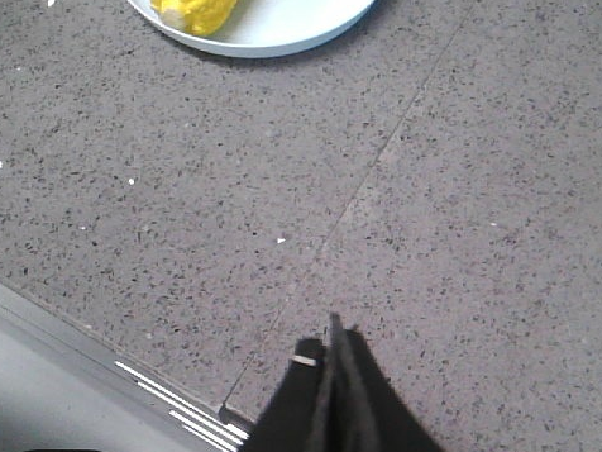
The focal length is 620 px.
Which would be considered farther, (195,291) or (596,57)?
(596,57)

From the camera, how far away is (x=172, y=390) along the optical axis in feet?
0.97

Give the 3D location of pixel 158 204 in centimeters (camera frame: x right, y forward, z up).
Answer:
(-7.5, 33.3, 1.1)

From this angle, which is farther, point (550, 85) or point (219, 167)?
point (550, 85)

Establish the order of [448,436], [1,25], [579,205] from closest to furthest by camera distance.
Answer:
[448,436] < [579,205] < [1,25]

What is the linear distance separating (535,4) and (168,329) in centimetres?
30.5

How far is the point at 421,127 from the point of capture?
1.165 ft

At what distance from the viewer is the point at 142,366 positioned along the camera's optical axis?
29.4 centimetres

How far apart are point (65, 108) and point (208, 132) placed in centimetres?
8.3

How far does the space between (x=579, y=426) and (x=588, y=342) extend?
1.59 inches

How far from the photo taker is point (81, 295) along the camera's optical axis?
0.31 metres

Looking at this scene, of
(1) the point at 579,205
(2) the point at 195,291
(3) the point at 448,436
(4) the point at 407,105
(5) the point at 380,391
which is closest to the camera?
(5) the point at 380,391

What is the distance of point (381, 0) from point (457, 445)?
27.3 centimetres

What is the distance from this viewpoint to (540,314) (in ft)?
1.00

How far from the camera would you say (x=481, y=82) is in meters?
0.37

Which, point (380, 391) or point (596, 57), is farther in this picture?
point (596, 57)

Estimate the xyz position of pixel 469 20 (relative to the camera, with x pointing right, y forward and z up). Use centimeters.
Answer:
(10.8, 39.3, 13.1)

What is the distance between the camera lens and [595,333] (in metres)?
0.30

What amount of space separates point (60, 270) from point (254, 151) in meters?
0.12

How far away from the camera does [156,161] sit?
34.5 cm

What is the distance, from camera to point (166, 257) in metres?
0.32

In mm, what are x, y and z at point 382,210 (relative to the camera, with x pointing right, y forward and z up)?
(44, 331, 8)

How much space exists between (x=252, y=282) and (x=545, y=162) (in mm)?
176
